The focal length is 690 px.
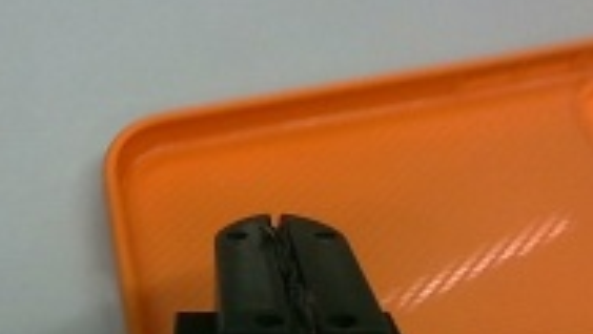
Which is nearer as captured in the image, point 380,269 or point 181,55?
point 380,269

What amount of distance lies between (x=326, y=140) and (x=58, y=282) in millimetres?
66

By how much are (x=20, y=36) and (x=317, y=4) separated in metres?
0.08

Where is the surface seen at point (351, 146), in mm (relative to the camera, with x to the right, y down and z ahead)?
(12, -4, 155)

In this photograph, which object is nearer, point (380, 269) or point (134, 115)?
point (380, 269)

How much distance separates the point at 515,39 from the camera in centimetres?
18.4

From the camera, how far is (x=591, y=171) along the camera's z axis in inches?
6.16

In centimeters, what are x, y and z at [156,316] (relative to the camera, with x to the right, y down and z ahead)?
(-2.7, 2.8, 12.5)

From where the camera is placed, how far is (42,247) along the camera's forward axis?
13.3cm

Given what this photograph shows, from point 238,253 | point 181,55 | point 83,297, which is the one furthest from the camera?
point 181,55

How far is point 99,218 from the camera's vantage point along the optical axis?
0.14 metres

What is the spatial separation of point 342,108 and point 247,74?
2.5 centimetres

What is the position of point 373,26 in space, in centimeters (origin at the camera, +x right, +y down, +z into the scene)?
(1.9, -3.5, 18.3)

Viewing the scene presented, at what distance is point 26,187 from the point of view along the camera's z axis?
0.14m

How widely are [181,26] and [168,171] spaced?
0.05 metres

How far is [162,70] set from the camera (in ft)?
0.55

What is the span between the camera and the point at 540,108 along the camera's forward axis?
0.17 meters

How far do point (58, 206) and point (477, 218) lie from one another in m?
0.09

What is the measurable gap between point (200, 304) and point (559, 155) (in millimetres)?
85

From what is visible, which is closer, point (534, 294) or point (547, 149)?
point (534, 294)

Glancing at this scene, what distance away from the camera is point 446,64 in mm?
165

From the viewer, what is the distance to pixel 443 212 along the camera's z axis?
0.15m

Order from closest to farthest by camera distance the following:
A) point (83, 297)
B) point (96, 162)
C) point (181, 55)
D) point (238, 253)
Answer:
point (238, 253) → point (83, 297) → point (96, 162) → point (181, 55)
